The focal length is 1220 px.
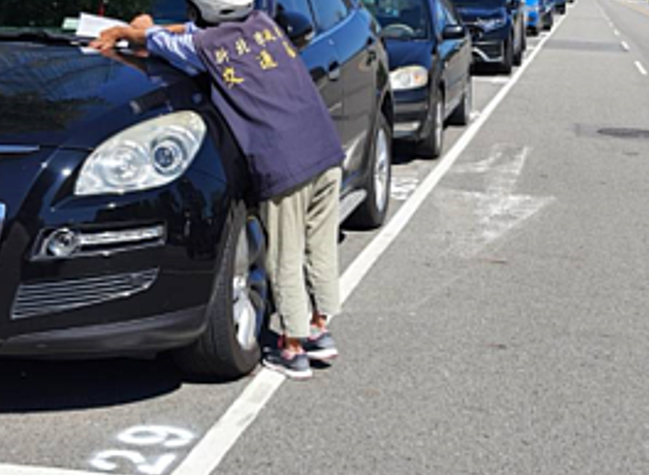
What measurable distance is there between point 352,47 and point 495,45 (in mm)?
14454

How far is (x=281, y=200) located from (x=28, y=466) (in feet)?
4.67

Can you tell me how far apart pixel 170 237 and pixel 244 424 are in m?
0.78

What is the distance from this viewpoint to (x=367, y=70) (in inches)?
286

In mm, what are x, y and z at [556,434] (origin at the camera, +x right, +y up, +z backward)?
(872, -737, -4598)

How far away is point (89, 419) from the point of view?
14.9ft

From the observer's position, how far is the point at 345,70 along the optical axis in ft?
21.7

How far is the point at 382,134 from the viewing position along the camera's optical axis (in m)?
7.91

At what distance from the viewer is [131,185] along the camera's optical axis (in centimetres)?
421

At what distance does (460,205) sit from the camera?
9152mm

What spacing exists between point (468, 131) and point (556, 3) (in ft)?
159

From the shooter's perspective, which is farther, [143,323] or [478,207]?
[478,207]

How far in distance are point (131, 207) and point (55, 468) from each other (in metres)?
0.90

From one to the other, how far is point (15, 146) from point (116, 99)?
0.46m

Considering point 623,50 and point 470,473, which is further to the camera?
point 623,50

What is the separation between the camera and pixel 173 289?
4.35 m

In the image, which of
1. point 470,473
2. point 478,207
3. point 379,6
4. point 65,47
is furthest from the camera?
point 379,6

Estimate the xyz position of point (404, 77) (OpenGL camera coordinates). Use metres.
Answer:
(0.69, 1.39, -10.55)

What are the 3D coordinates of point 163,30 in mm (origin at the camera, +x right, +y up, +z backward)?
(-617, 792, -4647)

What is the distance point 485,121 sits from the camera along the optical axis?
47.8 ft

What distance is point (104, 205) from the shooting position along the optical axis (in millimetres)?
4136

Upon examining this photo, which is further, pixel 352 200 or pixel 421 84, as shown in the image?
pixel 421 84

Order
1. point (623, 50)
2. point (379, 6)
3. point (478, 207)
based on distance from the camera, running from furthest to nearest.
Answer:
point (623, 50) → point (379, 6) → point (478, 207)
